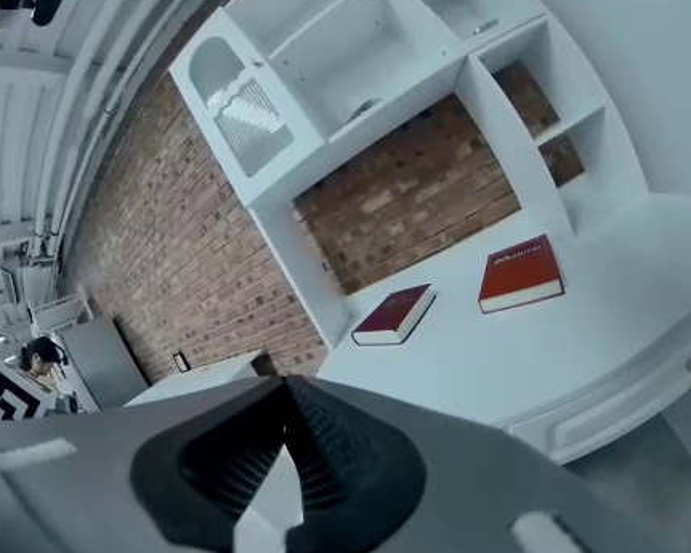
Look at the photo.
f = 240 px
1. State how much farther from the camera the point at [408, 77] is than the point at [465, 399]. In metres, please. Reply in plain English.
Along the optical axis, the point at [408, 77] is offset behind the point at [465, 399] by 0.31m.
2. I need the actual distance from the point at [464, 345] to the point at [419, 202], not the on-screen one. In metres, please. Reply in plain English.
The point at [464, 345] and the point at [419, 202] are 0.54m apart.
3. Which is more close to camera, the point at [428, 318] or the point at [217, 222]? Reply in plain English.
The point at [428, 318] and the point at [217, 222] differ in depth, and the closer of them is the point at [428, 318].
